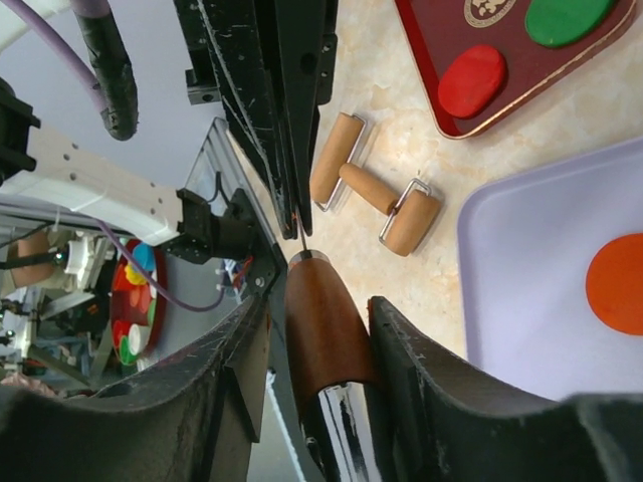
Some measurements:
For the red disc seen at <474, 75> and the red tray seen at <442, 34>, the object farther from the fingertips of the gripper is the red tray.
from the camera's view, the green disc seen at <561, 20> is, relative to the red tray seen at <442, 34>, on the right.
